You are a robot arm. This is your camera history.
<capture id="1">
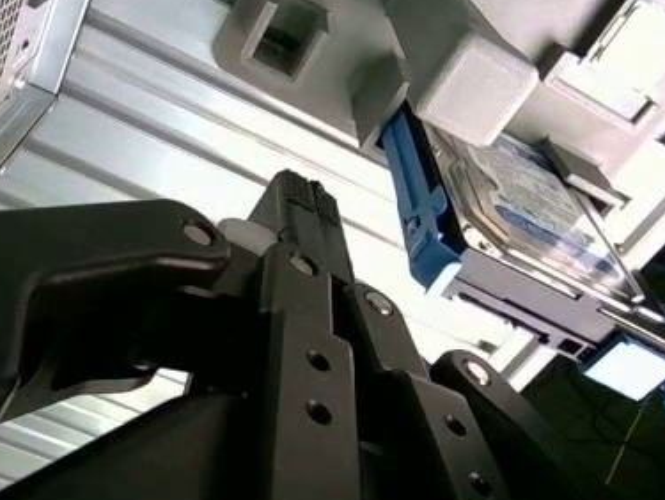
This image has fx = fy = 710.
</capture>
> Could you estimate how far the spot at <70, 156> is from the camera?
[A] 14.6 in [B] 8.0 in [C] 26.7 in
[A]
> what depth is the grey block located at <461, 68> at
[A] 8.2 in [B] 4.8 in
[A]
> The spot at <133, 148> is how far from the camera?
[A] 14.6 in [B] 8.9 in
[A]
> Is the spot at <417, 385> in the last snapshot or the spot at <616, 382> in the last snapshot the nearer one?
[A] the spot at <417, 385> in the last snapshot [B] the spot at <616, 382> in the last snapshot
[A]
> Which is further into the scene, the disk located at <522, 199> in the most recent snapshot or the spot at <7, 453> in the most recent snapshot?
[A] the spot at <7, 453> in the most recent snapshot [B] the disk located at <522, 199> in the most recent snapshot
[A]
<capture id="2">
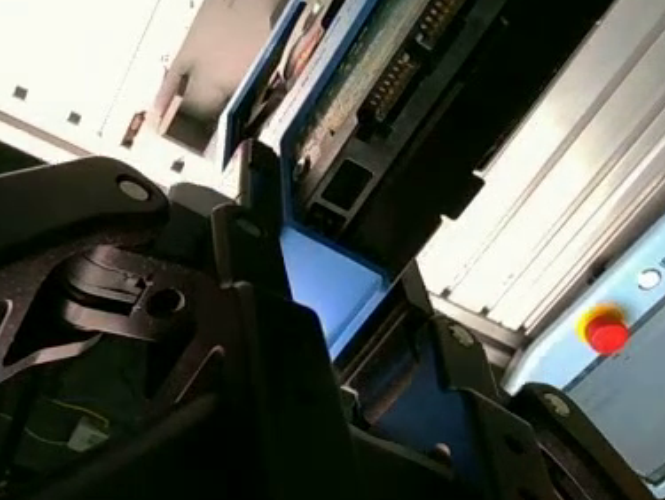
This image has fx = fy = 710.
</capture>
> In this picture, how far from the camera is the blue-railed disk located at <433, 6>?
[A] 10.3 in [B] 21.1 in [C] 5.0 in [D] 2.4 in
[C]
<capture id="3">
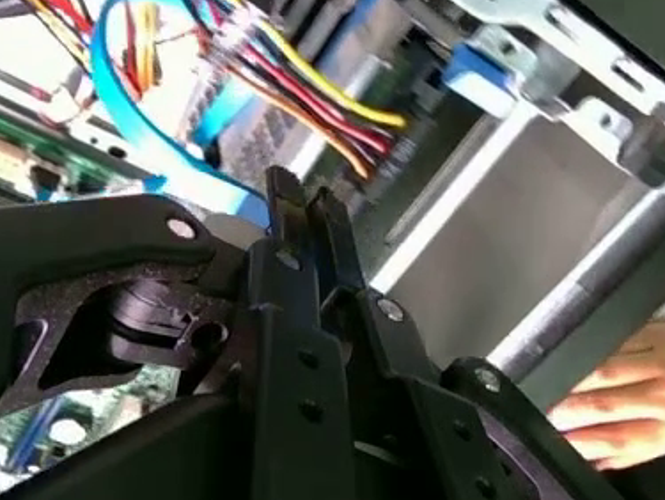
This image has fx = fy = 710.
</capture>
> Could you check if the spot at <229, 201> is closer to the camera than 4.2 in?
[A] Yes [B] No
[B]
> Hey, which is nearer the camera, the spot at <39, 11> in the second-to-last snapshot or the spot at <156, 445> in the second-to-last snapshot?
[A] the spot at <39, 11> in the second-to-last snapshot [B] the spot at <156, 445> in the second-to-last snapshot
[B]
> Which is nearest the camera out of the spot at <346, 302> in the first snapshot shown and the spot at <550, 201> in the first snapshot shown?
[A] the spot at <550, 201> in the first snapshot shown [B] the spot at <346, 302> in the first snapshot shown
[B]
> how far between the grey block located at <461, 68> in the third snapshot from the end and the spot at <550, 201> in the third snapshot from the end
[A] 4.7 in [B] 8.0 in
[A]
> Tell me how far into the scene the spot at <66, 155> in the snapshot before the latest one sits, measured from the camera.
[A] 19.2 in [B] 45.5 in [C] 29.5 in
[A]
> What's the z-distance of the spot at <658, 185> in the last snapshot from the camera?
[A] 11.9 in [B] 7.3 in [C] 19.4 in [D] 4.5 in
[B]
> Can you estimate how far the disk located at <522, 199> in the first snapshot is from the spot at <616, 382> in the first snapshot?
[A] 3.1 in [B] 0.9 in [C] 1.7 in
[A]
